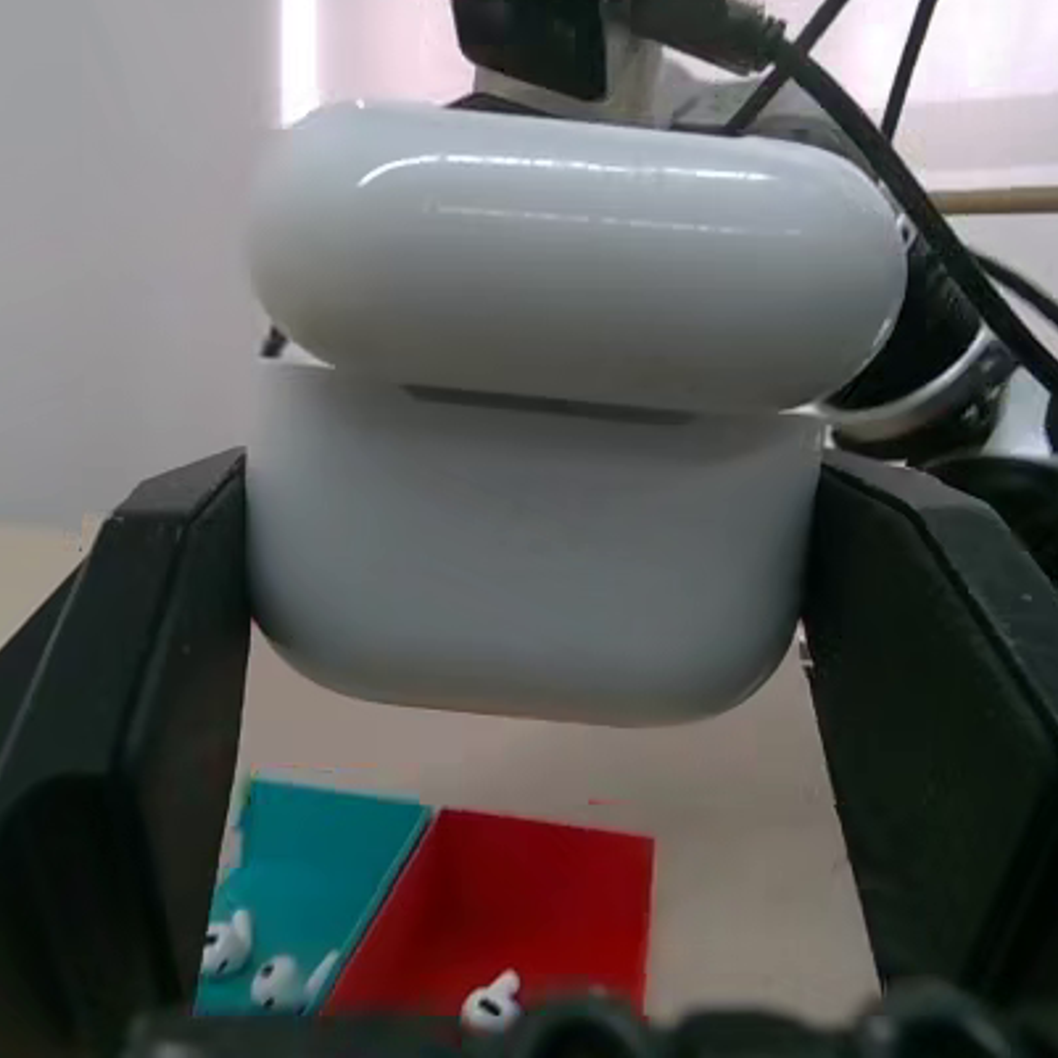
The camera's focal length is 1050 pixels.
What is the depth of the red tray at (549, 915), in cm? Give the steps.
True size ~ 8.5 cm
Edge pixels: (381, 911), (650, 918)
Size in the image = sqrt((650 - 381)**2 + (918 - 911)**2) = 269 px
Distance from the camera = focal length * true size / size in the image = 1050 * 8.5 / 269 = 33.2 cm
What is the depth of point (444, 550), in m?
0.09
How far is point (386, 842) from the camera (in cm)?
35.0
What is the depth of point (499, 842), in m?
0.34
